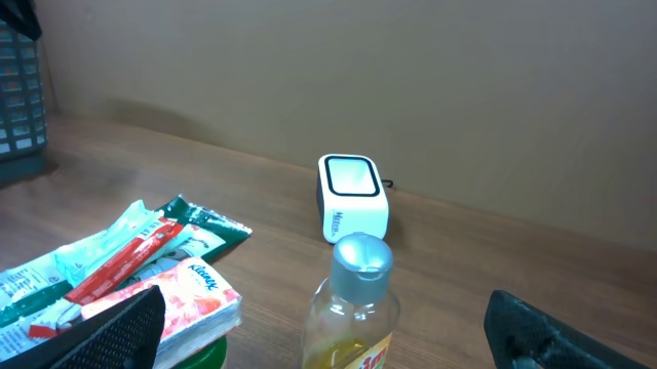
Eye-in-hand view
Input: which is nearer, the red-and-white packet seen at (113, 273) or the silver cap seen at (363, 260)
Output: silver cap
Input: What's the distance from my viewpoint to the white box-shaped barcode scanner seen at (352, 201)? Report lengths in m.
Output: 0.445
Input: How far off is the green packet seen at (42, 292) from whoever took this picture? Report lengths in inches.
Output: 12.1
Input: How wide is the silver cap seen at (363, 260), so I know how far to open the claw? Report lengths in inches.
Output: 1.1
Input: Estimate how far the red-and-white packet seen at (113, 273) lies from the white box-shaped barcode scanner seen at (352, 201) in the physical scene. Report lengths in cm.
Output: 27.8
